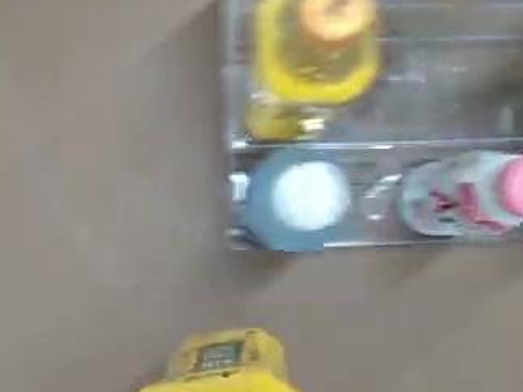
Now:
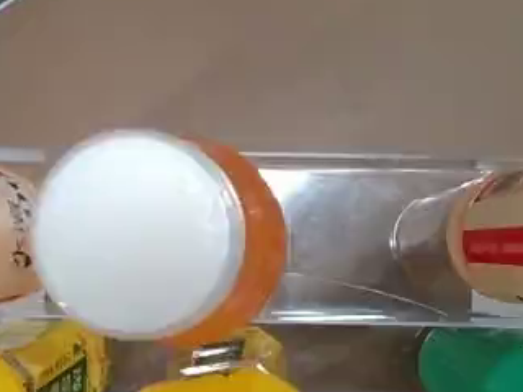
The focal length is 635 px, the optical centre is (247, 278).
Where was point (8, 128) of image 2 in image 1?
out of view
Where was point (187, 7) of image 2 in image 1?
out of view
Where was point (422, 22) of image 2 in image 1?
out of view
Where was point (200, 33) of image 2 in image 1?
out of view
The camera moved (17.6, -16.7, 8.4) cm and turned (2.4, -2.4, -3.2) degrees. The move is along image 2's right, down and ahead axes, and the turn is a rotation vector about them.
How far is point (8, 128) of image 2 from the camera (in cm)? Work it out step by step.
In image 1: out of view, so can't triangulate
Estimated depth: about 49.3 cm
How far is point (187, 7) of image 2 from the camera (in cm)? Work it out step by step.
In image 1: out of view, so can't triangulate
Estimated depth: about 49.0 cm
